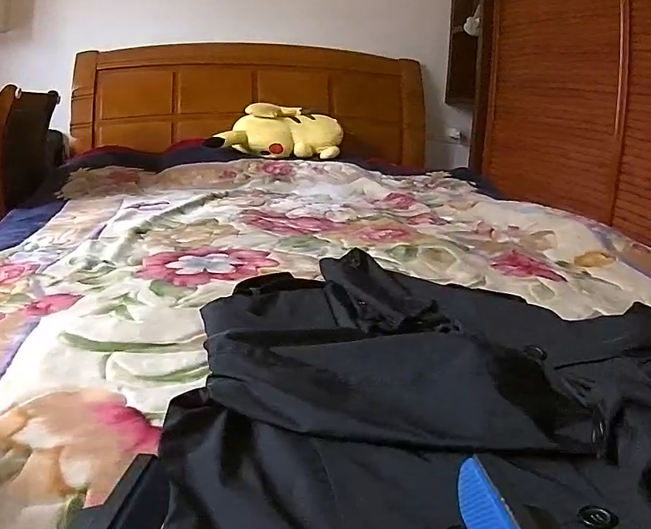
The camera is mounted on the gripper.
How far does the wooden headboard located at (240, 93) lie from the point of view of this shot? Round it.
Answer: It's 164 cm away.
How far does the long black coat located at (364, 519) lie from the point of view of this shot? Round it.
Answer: It's 22 cm away.
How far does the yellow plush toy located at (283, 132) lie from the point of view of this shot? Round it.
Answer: It's 152 cm away.
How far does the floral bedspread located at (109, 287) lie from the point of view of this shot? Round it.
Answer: It's 54 cm away.
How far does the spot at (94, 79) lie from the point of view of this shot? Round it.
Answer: It's 149 cm away.
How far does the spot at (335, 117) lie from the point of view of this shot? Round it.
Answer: It's 174 cm away.
